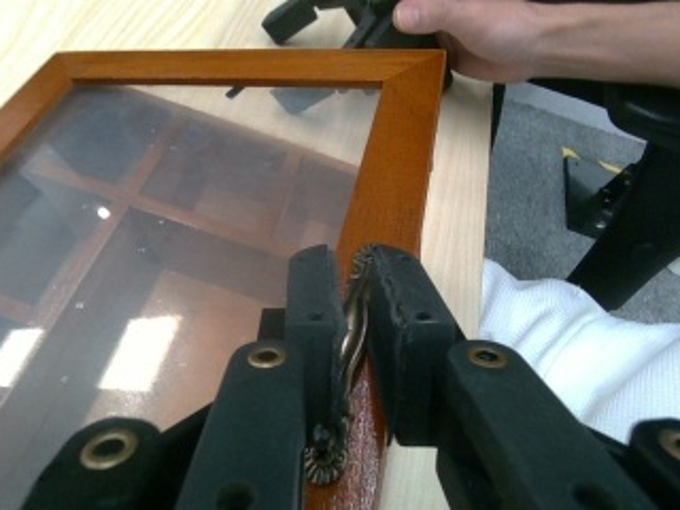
distance between the spot at (372, 462) and the spot at (445, 28) (meters): 0.288
estimated depth of the spot at (219, 194) (meters): 0.195
the spot at (222, 41) depth (from camera) (meters): 0.361
nearest to cam (the spot at (593, 368)|the spot at (372, 462)): spot at (372, 462)
nearer to lens (the spot at (387, 117) / the spot at (445, 28)): spot at (387, 117)
the spot at (253, 234) camera depth (meters): 0.181
